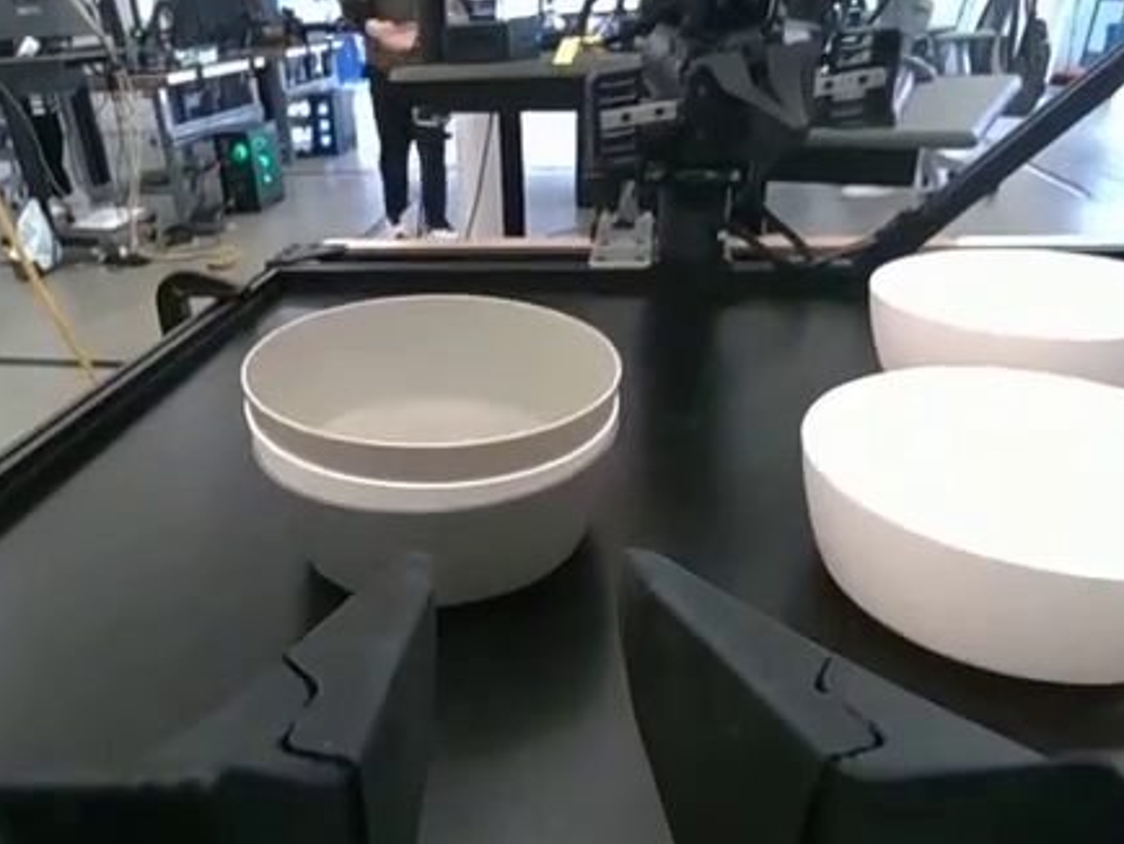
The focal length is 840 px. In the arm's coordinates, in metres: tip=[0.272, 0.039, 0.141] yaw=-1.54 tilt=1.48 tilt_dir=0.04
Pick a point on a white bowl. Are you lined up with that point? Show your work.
White bowl: at (1037, 503)
Where the gripper would land if lowered straight down: below the image
Gap right in the image ≈ 0.233 m
Gap up in the image ≈ 0.224 m
Image right, in the arm's axes = (cos(yaw), sin(yaw)) = (cos(-1.54), sin(-1.54)) = (0.031, -1.000)
Image up, in the arm's axes = (-sin(yaw), cos(yaw)) = (1.000, 0.031)
Move = gap right × image right + gap up × image up = 0.233 × (0.031, -1.000) + 0.224 × (1.000, 0.031) = (0.231, -0.226) m
Target = tip + move = (0.272, 0.039) + (0.231, -0.226) = (0.503, -0.187) m
Distance to move = √(0.231² + (-0.226)²) = 0.323 m
Lined up (within 0.02 m)? 0.323 ≥ 0.02, so no
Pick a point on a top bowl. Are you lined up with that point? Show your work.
Top bowl: at (433, 387)
Where the gripper would land if lowered straight down: below the image
Gap right in the image ≈ -0.027 m
Gap up in the image ≈ 0.309 m
Image right, in the arm's axes = (cos(yaw), sin(yaw)) = (cos(-1.54), sin(-1.54)) = (0.031, -1.000)
Image up, in the arm's axes = (-sin(yaw), cos(yaw)) = (1.000, 0.031)
Move = gap right × image right + gap up × image up = -0.027 × (0.031, -1.000) + 0.309 × (1.000, 0.031) = (0.308, 0.037) m
Target = tip + move = (0.272, 0.039) + (0.308, 0.037) = (0.580, 0.076) m
Distance to move = √(0.308² + 0.037²) = 0.310 m
Lined up (within 0.02 m)? 0.310 ≥ 0.02, so no
